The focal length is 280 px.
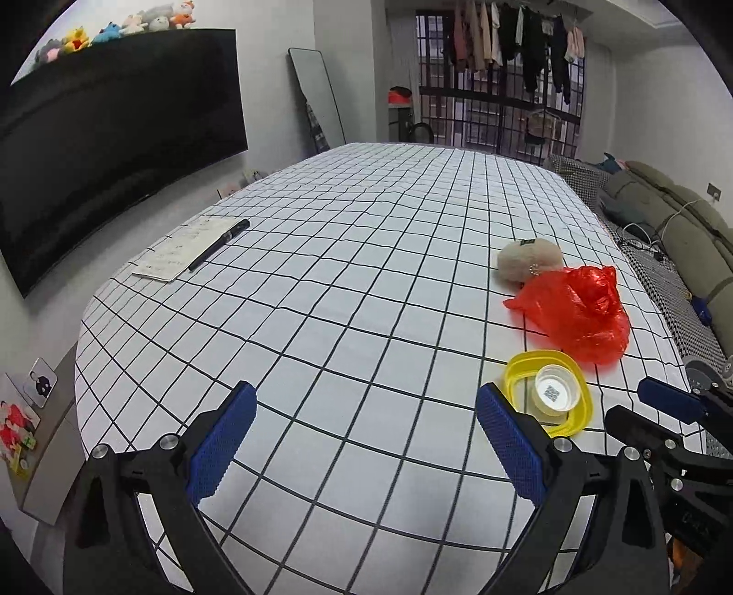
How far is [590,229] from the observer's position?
0.411m

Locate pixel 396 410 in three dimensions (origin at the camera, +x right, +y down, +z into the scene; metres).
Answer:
(0.021, 0.071, 0.183)

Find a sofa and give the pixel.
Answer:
(687, 237)

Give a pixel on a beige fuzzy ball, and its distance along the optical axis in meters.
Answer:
[529,258], 0.245 meters

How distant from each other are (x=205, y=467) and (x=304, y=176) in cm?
69.0

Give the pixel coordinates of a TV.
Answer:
(114, 137)

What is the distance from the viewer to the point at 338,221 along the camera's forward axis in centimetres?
41.0

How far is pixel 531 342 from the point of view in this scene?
21.9cm

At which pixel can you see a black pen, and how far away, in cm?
[220,242], 37.5 cm

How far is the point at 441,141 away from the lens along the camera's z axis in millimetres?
3373

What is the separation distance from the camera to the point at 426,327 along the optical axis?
0.790ft

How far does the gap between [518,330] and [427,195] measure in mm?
346

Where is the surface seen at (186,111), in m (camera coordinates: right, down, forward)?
(-0.870, -0.940, 0.893)

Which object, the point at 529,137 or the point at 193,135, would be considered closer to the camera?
the point at 193,135

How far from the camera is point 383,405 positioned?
0.186 meters

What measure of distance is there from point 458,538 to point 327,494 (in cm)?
8.3

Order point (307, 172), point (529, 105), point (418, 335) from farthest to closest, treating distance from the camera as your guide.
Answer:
point (529, 105) > point (307, 172) > point (418, 335)

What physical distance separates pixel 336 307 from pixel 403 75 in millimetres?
3882

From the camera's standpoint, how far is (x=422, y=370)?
0.207 meters

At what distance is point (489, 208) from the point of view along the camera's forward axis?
1.480 ft

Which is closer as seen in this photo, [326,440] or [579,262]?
[326,440]
